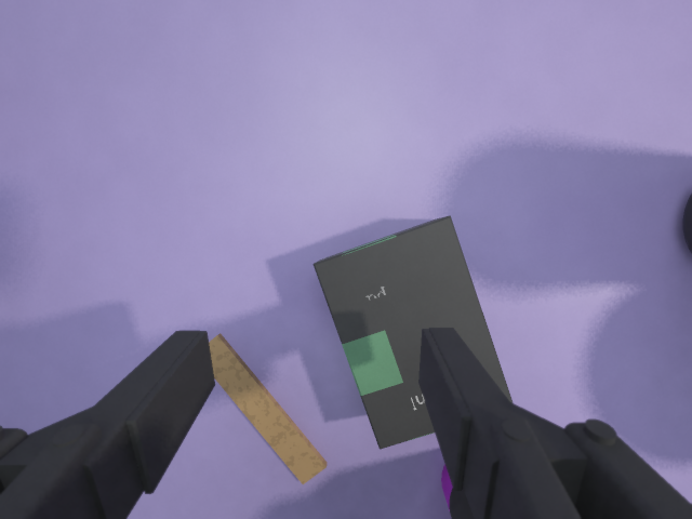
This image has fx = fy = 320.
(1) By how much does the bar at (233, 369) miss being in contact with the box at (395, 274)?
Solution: ~1.4 inches
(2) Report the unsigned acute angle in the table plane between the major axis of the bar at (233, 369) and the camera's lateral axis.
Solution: ~51°
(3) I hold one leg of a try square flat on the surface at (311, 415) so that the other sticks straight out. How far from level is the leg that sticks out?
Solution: ~90°
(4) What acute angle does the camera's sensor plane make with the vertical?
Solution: ~85°
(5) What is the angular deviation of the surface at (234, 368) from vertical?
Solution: ~90°
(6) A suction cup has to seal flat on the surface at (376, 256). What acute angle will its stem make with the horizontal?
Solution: ~90°
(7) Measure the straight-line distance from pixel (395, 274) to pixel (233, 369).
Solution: ~3.7 inches
